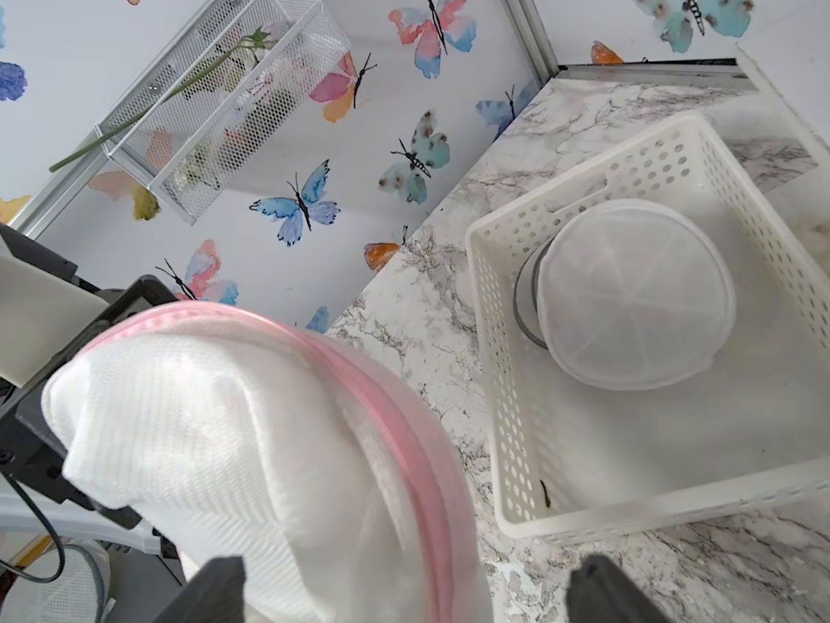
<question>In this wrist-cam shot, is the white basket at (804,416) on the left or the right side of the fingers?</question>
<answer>Right</answer>
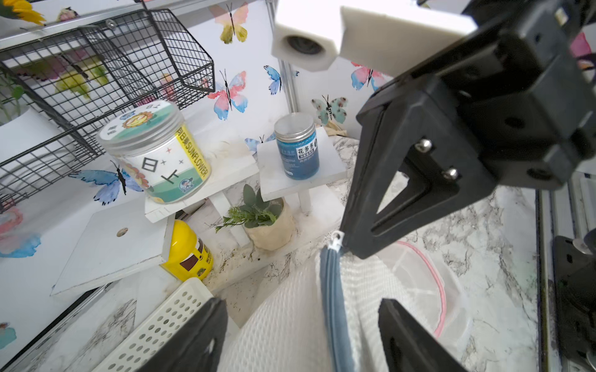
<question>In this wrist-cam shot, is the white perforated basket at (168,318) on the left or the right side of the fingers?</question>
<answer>Left</answer>
